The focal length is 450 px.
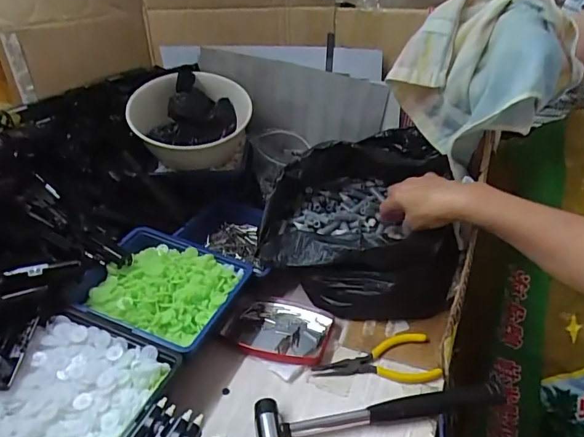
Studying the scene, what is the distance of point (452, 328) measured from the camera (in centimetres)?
47.2

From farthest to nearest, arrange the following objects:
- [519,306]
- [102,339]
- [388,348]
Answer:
[519,306] → [388,348] → [102,339]

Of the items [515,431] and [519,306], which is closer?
[519,306]

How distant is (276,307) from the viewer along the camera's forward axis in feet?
1.781

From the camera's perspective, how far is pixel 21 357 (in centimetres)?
39.8

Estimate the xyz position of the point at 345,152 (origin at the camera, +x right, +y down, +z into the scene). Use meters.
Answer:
(0.068, -0.085, 0.571)

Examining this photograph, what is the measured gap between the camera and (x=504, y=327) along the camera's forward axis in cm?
63.9

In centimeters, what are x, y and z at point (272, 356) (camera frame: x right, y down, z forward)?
(-2.1, 14.6, 47.0)

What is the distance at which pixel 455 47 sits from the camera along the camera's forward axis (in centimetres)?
52.6

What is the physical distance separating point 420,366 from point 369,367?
2.14 inches

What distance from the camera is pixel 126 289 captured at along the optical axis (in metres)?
0.490

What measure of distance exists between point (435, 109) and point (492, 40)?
11.3 centimetres

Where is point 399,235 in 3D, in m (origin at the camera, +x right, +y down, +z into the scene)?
(0.139, 0.022, 0.575)

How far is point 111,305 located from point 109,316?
0.060ft

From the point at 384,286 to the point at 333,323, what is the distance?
0.245 ft

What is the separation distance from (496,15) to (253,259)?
15.51 inches

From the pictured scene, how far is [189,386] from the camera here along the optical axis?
1.437 feet

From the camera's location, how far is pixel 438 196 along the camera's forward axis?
0.472 metres

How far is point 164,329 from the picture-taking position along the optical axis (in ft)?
1.518

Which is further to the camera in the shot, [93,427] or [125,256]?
[125,256]

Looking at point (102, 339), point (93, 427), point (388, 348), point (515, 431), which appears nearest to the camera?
point (93, 427)

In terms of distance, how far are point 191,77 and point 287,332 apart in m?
0.396

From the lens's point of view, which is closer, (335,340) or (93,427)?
(93,427)
